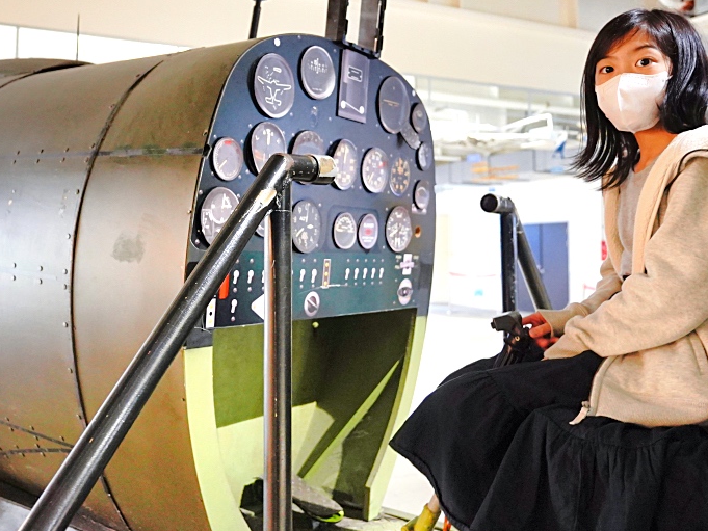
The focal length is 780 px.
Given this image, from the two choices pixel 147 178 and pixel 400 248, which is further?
pixel 400 248

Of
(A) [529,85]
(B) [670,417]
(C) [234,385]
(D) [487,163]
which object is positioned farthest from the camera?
(D) [487,163]

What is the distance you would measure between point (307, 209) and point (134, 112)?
1.85ft

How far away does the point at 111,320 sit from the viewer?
1906mm

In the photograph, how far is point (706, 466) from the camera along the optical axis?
148 centimetres

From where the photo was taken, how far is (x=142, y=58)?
2.29m

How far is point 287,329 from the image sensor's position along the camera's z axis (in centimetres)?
156

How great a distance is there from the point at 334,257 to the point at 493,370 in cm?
79

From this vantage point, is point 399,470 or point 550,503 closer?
point 550,503

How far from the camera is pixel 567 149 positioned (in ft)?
46.4

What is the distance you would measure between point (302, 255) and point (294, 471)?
1039mm

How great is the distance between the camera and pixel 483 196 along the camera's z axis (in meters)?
2.62

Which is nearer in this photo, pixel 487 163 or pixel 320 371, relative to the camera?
pixel 320 371

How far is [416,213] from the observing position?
277 cm

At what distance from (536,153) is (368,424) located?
1182cm

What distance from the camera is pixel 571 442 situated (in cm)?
156

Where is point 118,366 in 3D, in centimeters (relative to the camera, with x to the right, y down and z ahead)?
(-59, 25, 192)

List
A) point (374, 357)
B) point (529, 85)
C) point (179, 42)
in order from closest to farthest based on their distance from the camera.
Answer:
point (374, 357) < point (179, 42) < point (529, 85)

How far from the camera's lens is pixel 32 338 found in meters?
2.08

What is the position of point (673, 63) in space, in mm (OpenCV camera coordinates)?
(701, -448, 1764)

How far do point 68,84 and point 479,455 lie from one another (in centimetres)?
164

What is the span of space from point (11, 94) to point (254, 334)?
1.17 metres

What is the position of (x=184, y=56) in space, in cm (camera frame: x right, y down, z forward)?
(-47, -59, 211)
